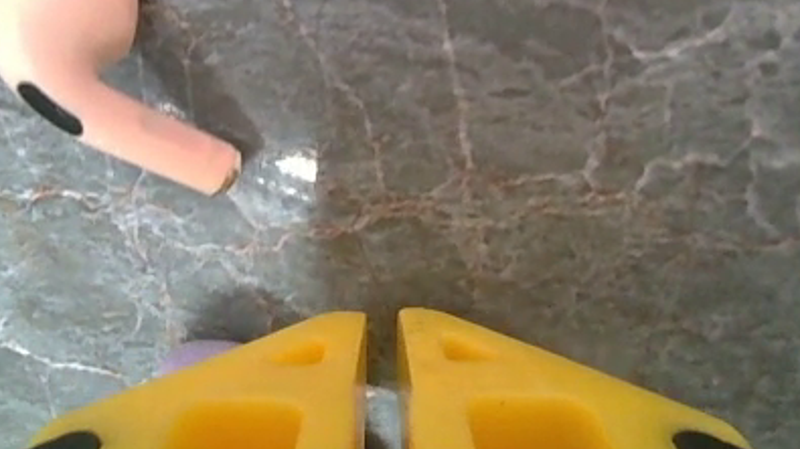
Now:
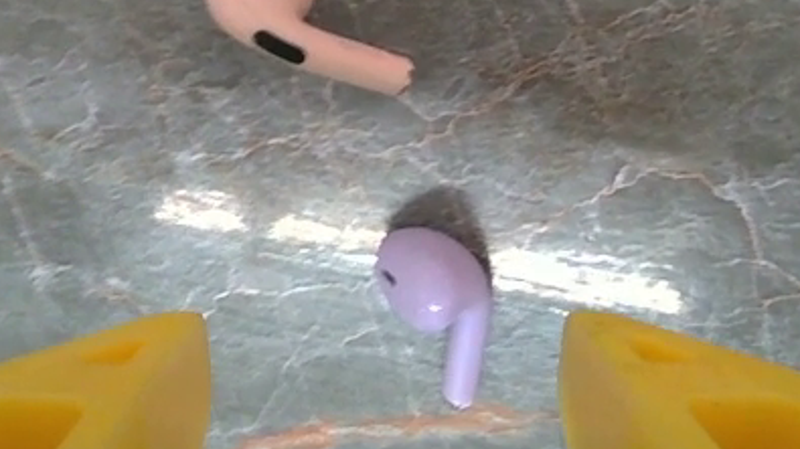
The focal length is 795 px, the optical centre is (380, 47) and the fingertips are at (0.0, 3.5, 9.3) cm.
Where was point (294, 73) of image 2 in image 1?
[78, 139]
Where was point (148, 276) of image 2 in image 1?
out of view
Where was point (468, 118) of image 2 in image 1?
[305, 239]
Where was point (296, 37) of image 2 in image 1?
[75, 102]
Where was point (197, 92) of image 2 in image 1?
out of view
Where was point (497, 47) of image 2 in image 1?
[356, 166]
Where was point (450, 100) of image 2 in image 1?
[287, 211]
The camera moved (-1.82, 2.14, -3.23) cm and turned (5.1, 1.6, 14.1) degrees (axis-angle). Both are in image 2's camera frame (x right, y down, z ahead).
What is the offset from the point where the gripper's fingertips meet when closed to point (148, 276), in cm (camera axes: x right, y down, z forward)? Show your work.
Match in image 1: out of view, so can't triangulate
Depth by eye ≈ 14.0 cm
Right of the camera = (x - centre x) × depth / focal length = (148 - 380) × 14.0 / 795 = -4.1 cm
Down from the camera = (y - centre y) × depth / focal length = (276 - 47) × 14.0 / 795 = 4.0 cm
From the fingertips = (right, down, depth) - fingertips = (-4.1, 4.0, 14.0) - (0.0, 3.5, 9.3) = (-4.1, 0.5, 4.7) cm
Is that point where the fingertips would close? no
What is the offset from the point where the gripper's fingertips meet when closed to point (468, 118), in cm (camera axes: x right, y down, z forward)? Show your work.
Match in image 1: (305, 239)
Lens distortion: small
With the camera's turn undone = (305, 239) rotated by (-5.1, -1.6, -14.1) degrees = (340, 331)
Disparity in y = 331 - 118 = 213 px
Pixels from centre = 331 - 47 = 284 px
Depth = (focal length × move down - pixels from centre × move ahead) / disparity = (795 × 2.14 - 284 × (-3.23)) / 213 = (1701.3 - (-917.32)) / 213 = 2618.62 / 213 = 12.3 cm
Right of the camera = (x - centre x) × depth / focal length = (468 - 380) × 12.3 / 795 = 1.4 cm
Down from the camera = (y - centre y) × depth / focal length = (118 - 47) × 12.3 / 795 = 1.1 cm
From the fingertips = (right, down, depth) - fingertips = (1.4, 1.1, 12.3) - (0.0, 3.5, 9.3) = (1.4, -2.4, 3.0) cm
Is that point where the fingertips would close? no
